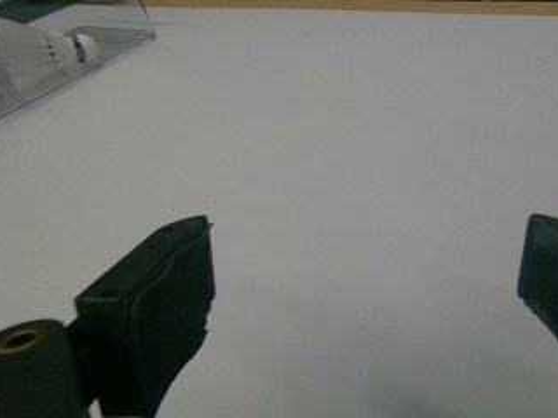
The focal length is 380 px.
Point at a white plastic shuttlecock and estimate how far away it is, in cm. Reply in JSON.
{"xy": [20, 53], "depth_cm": 34.1}
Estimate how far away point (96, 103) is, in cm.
32.5
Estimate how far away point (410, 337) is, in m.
0.15
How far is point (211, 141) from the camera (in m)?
0.26
